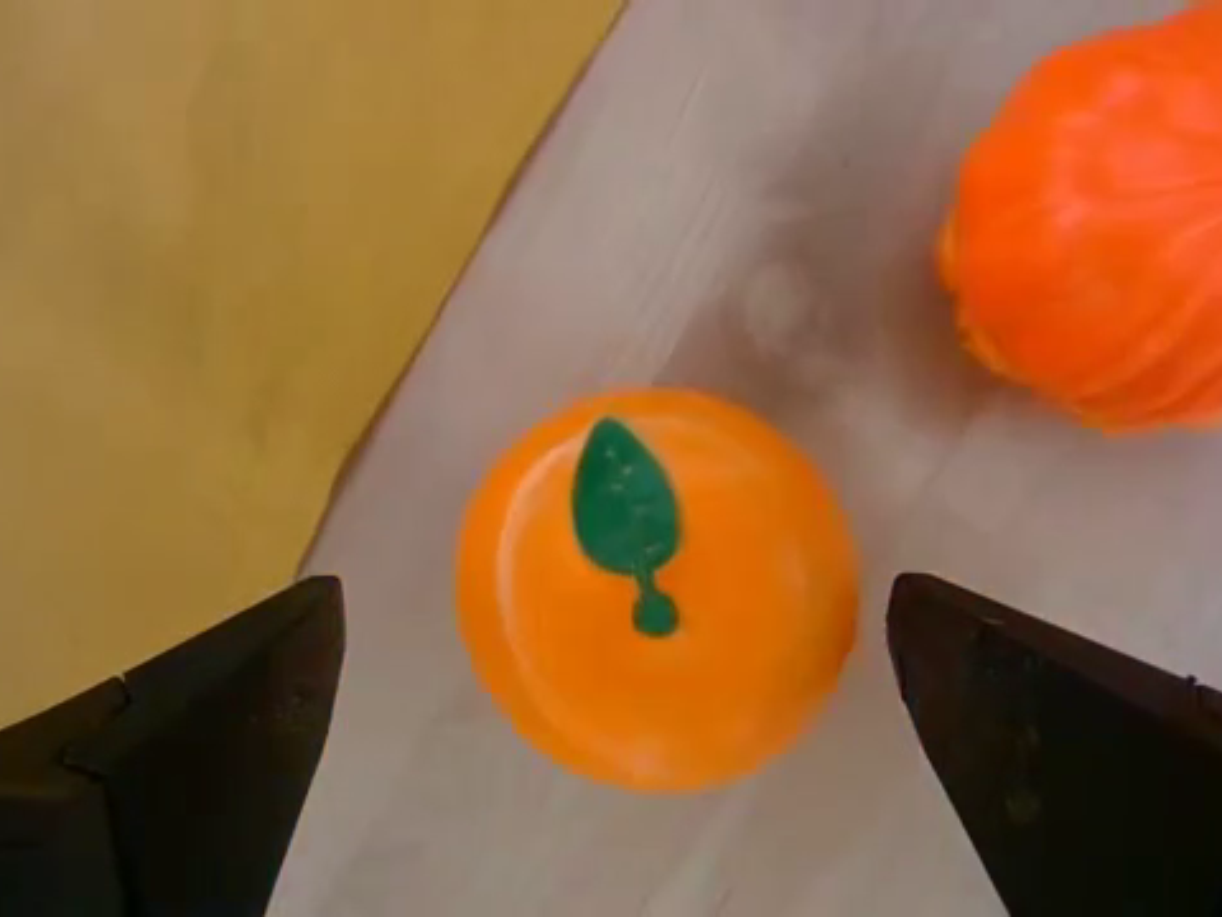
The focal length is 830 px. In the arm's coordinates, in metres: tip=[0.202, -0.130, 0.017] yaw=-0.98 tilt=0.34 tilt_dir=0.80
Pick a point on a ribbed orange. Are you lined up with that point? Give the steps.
Ribbed orange: at (1149, 205)
Going straight down, the gripper lands at: (595, 610)
Offset right in the picture ≈ 0.060 m
Offset up in the picture ≈ 0.049 m
Picture right, in the arm's axes = (cos(yaw), sin(yaw)) = (cos(-0.98), sin(-0.98)) = (0.557, -0.830)
Picture up, in the arm's axes = (-sin(yaw), cos(yaw)) = (0.830, 0.557)
Move = offset right × picture right + offset up × picture up = 0.060 × (0.557, -0.830) + 0.049 × (0.830, 0.557) = (0.074, -0.023) m
Target = tip + move = (0.202, -0.130) + (0.074, -0.023) = (0.276, -0.153) m
Length of the move = √(0.074² + (-0.023)²) = 0.077 m
Lined up (within 0.02 m)? 0.077 ≥ 0.02, so no
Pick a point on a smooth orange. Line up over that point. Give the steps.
Smooth orange: at (653, 620)
Going straight down, the gripper lands at: (595, 610)
Offset right in the picture ≈ 0.006 m
Offset up in the picture ≈ 0.003 m
Picture right, in the arm's axes = (cos(yaw), sin(yaw)) = (cos(-0.98), sin(-0.98)) = (0.557, -0.830)
Picture up, in the arm's axes = (-sin(yaw), cos(yaw)) = (0.830, 0.557)
Move = offset right × picture right + offset up × picture up = 0.006 × (0.557, -0.830) + 0.003 × (0.830, 0.557) = (0.006, -0.003) m
Target = tip + move = (0.202, -0.130) + (0.006, -0.003) = (0.208, -0.133) m
Length of the move = √(0.006² + (-0.003)²) = 0.007 m
Lined up before moving (within 0.02 m)? 0.007 < 0.02, so yes
